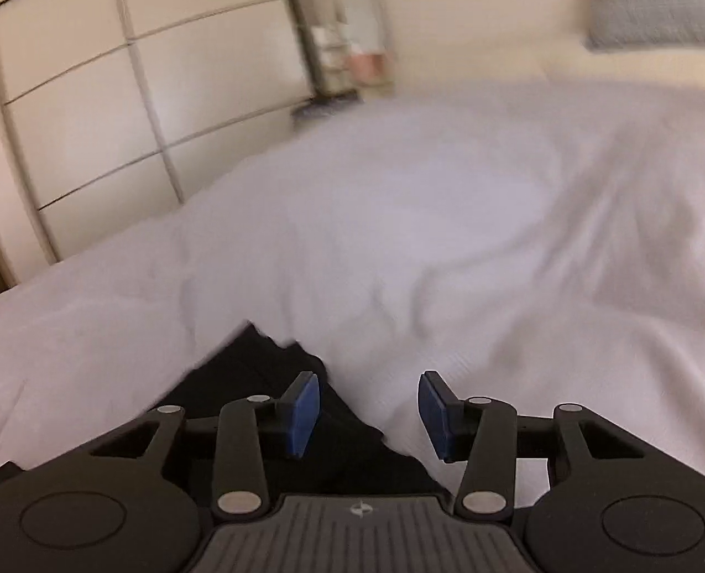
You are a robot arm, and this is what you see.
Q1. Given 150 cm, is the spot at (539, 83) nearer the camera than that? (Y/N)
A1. Y

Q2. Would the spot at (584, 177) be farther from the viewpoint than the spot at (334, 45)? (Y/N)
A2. N

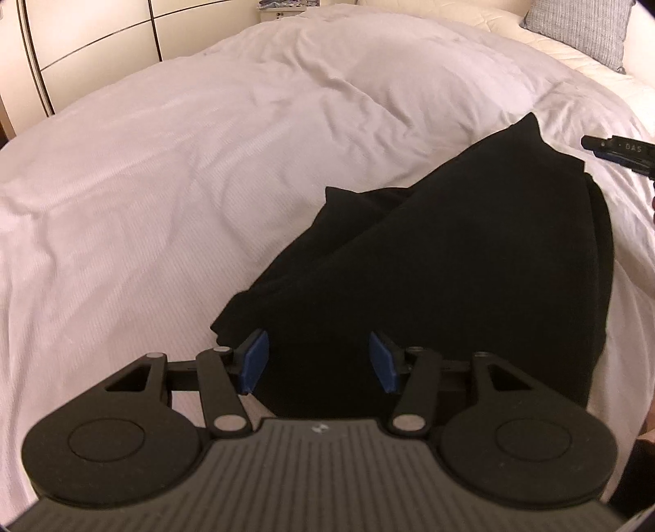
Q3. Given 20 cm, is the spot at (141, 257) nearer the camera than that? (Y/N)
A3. N

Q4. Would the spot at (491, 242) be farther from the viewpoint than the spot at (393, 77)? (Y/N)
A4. N

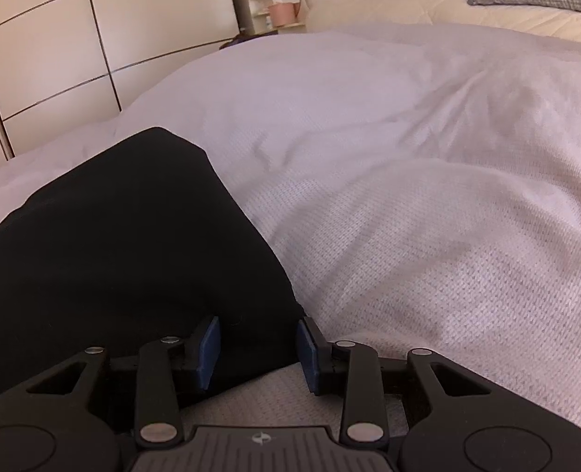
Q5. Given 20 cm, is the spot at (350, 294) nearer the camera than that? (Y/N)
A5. Y

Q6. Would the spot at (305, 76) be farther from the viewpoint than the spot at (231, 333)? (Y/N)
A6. Y

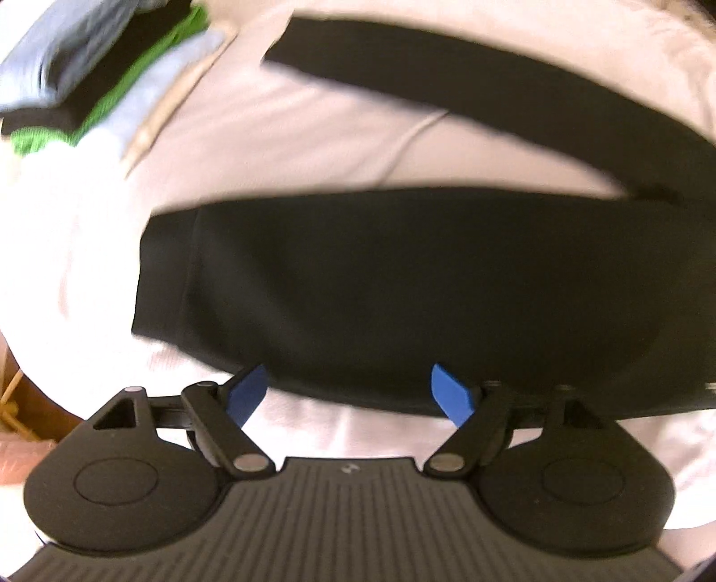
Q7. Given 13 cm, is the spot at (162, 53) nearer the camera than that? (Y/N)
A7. N

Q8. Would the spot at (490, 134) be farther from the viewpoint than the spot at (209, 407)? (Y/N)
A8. Y

